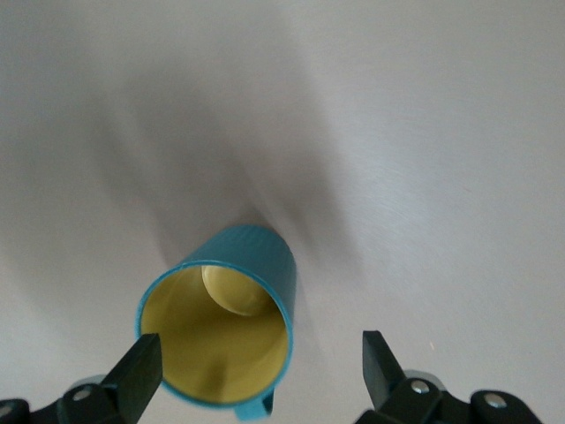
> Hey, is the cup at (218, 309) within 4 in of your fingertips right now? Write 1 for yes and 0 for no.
1
